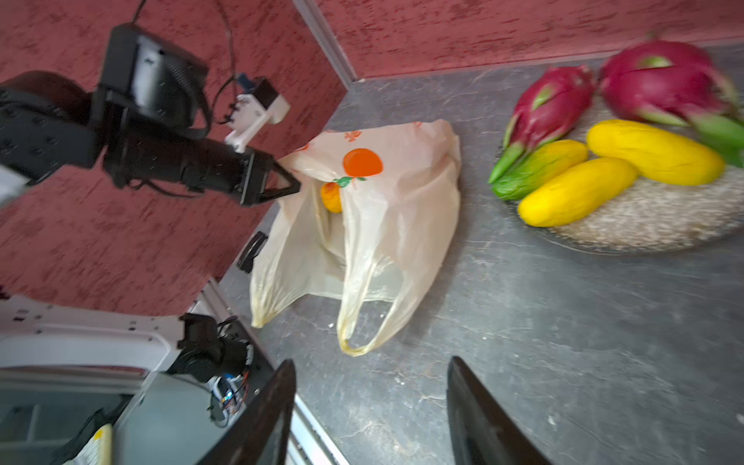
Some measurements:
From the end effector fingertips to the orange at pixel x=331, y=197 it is 40.8 centimetres.
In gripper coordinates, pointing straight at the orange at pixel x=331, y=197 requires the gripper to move down.
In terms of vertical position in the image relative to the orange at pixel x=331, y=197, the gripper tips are further down.
